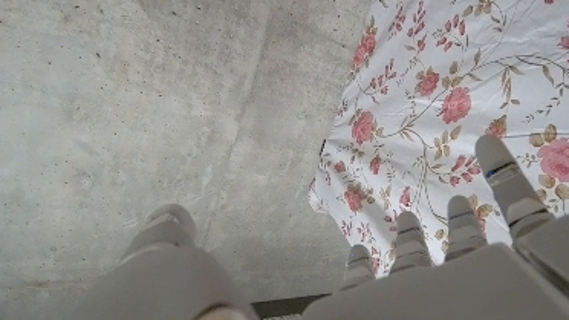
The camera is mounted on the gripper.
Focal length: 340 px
Question: Taking the surface at (418, 147) as the closer one, how much farther is the surface at (117, 135)? (in meters)
Answer: 0.293

Question: What distance is the surface at (488, 17) from the camera at? (in meters)
Answer: 0.543

Question: Give me the range from the camera to the surface at (536, 103). (in meters)
Answer: 0.441

Question: what's the real distance the surface at (488, 17) to the surface at (389, 106)
(in meters)
Answer: 0.248

